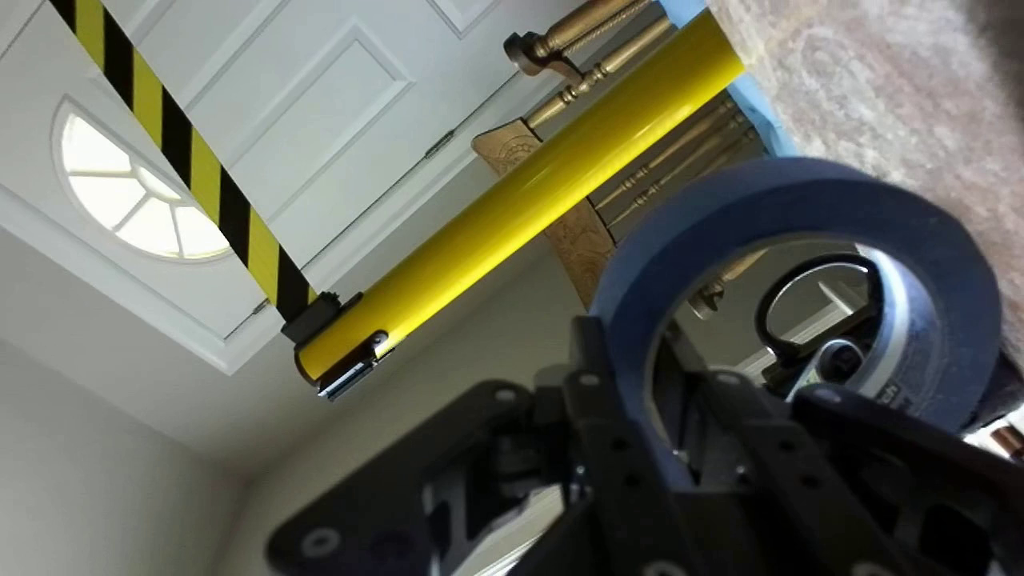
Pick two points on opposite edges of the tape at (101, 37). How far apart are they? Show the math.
Physical span ≈ 4.3 cm
Opposite edges: (169, 162), (202, 138)
Span in pixels = √((202 - 169)² + (162 - 138)²) = 41 px
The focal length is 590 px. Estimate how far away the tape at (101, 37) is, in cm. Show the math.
Depth = focal length × physical span / span in pixels = 590 × 4.3 / 41 = 61.9 cm
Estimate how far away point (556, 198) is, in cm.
58.0
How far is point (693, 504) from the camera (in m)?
0.091
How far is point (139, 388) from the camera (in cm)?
219.6
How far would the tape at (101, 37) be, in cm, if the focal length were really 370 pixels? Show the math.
Depth = focal length × physical span / span in pixels = 370 × 4.3 / 41 = 38.8 cm
